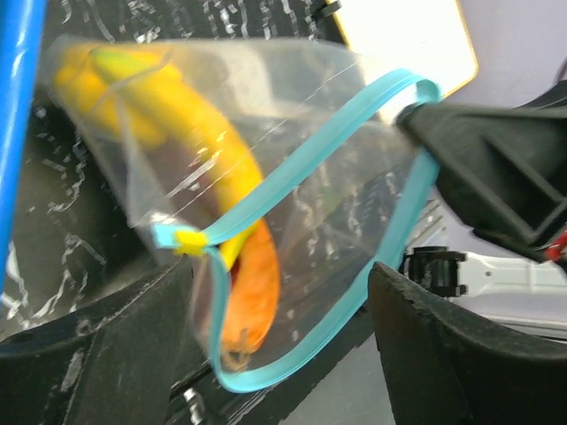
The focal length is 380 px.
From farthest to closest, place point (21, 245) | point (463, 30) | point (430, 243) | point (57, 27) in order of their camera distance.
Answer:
point (430, 243) → point (463, 30) → point (57, 27) → point (21, 245)

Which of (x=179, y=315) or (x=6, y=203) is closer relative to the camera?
(x=179, y=315)

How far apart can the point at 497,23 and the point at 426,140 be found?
0.666 metres

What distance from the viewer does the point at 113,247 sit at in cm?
35.2

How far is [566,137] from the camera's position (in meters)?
0.180

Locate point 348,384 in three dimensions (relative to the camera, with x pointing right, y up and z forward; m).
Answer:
(0.100, -0.265, 0.583)

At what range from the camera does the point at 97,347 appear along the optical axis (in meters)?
0.073

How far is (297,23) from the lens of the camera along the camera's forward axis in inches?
22.48

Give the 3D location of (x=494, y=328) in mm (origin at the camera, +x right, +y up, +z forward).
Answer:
(44, -24, 79)

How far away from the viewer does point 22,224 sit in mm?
302

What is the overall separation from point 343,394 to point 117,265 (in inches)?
15.68

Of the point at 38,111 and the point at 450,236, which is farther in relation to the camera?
the point at 450,236

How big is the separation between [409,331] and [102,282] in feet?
1.044

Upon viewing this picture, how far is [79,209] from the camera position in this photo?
0.333 meters

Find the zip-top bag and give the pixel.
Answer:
(330, 230)

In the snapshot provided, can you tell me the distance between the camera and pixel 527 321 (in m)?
0.771

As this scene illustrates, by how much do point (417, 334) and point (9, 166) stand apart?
207mm

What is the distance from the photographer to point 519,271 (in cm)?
50.9
